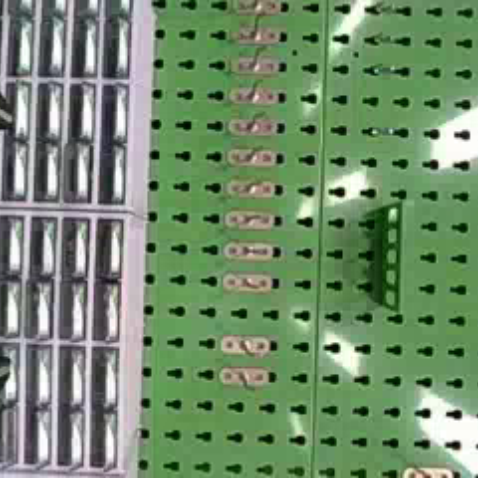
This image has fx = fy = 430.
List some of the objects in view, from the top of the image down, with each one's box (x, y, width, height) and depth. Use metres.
1. silver metal part: [40, 18, 26, 60]; 0.538 m
2. silver metal part: [235, 26, 46, 20]; 0.691 m
3. silver metal part: [231, 56, 50, 20]; 0.690 m
4. silver metal part: [229, 86, 52, 20]; 0.689 m
5. silver metal part: [229, 118, 48, 17]; 0.688 m
6. silver metal part: [227, 149, 50, 18]; 0.687 m
7. silver metal part: [227, 179, 50, 20]; 0.687 m
8. silver metal part: [225, 211, 52, 20]; 0.685 m
9. silver metal part: [223, 243, 52, 18]; 0.684 m
10. silver metal part: [223, 273, 50, 20]; 0.682 m
11. silver metal part: [221, 337, 50, 20]; 0.680 m
12. silver metal part: [219, 366, 50, 22]; 0.679 m

